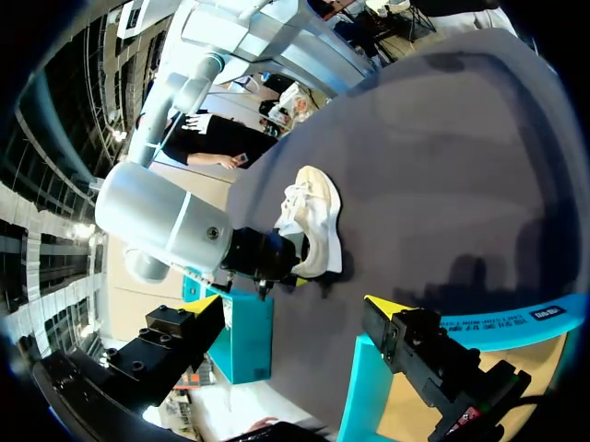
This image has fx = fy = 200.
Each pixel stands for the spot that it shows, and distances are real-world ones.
Operator: Measure how far the spot at (324, 188) and the spot at (427, 282) are from each other.
Robot: About 0.30 m
Operator: How far into the scene is the spot at (427, 282), counting from the camera?
Robot: About 0.26 m
Operator: What's the distance from my viewpoint to the spot at (157, 167)?
Robot: About 1.82 m
